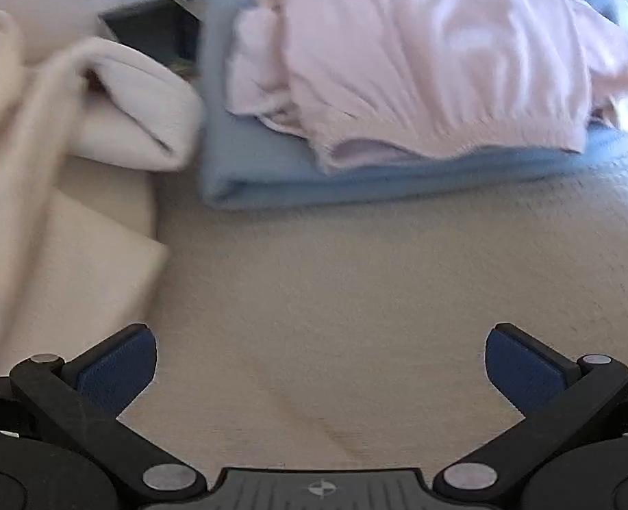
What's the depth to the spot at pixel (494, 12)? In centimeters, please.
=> 26.6
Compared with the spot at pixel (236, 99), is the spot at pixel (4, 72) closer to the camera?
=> Yes.
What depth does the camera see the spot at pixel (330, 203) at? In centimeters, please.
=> 28.3
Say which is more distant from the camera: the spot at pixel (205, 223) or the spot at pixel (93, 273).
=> spot at pixel (205, 223)
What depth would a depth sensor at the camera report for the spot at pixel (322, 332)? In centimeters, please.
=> 25.3
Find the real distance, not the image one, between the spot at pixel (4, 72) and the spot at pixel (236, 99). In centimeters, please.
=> 12.4
